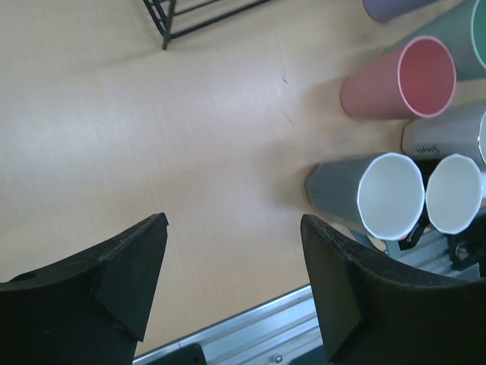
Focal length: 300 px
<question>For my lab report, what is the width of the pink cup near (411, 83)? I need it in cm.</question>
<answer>7.0 centimeters</answer>
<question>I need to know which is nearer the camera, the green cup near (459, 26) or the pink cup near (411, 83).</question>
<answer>the green cup</answer>
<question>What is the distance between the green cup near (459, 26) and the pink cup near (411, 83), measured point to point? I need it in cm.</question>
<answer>6.6 centimeters</answer>
